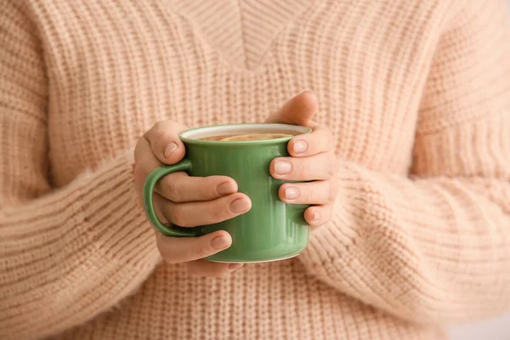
Question: For this image, determine the depth of the green ceramic mug. No need to be exact.
Answer: approximately 581 millimetres

Question: the depth at pixel <201, 191>? No need to be exact.
Answer: approximately 584 millimetres

Question: is pixel <257, 181> nearer to camera compared to pixel <51, 102>
Answer yes or no.
Answer: yes

Question: Tell me if pixel <235, 198> is beyond 1000 millimetres from the camera. Answer yes or no.
Answer: no

Question: how far the green ceramic mug @ <252, 181> from pixel <235, 198>
No need to be exact.
Answer: approximately 17 millimetres

